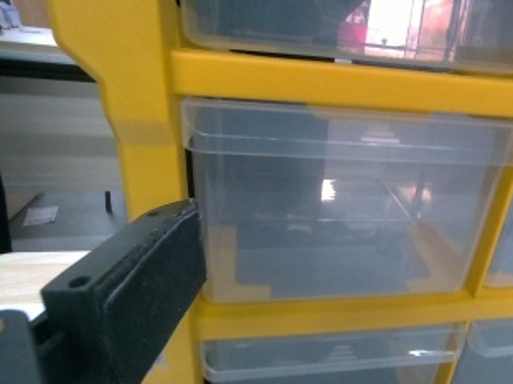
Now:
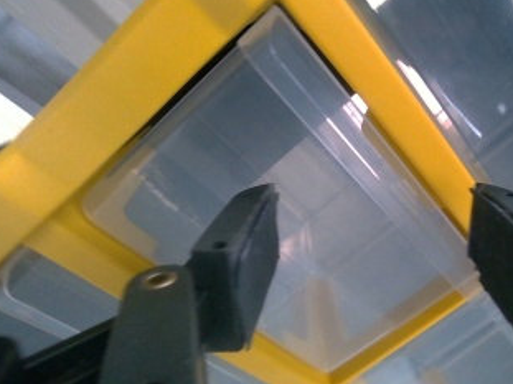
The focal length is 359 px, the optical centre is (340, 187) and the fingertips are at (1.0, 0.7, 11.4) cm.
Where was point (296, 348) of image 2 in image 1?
[423, 287]
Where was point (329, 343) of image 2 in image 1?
[449, 266]
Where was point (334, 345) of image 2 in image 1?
[454, 264]
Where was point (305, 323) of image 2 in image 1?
[424, 262]
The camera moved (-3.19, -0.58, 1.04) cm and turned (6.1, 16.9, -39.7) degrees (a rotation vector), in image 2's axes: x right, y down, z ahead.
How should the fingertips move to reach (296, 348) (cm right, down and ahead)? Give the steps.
Same point in image 1: (423, 287)
Lens distortion: small
Without the rotation = (423, 287) rotated by (-6.1, -16.9, 39.7) degrees = (225, 323)
Disparity in x = 225 - 296 = -71 px
Pixels from centre = 225 - 340 = -115 px
Depth = (focal length * move right - pixels from centre * move ahead) / disparity = (359 * (-3.19) - (-115) * 1.04) / (-71) = (-1145.21 - (-119.6)) / (-71) = -1025.61 / (-71) = 14.4 cm
Right of the camera = (x - centre x) * depth / focal length = (296 - 340) * 14.4 / 359 = -1.8 cm
Down from the camera = (y - centre y) * depth / focal length = (348 - 187) * 14.4 / 359 = 6.5 cm
From the fingertips = (right, down, depth) - fingertips = (-1.8, 6.5, 14.4) - (1.0, 0.7, 11.4) = (-2.8, 5.8, 3.0) cm
If I closed now, would that point be between the fingertips? no
